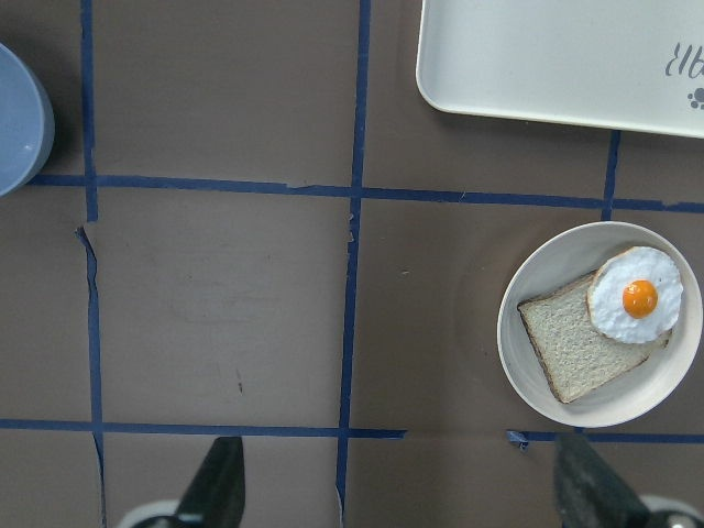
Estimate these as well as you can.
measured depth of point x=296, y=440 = 52 cm
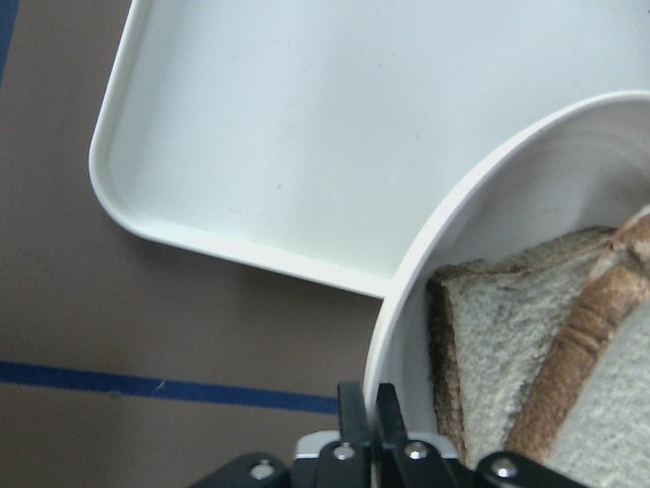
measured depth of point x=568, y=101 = 29 cm
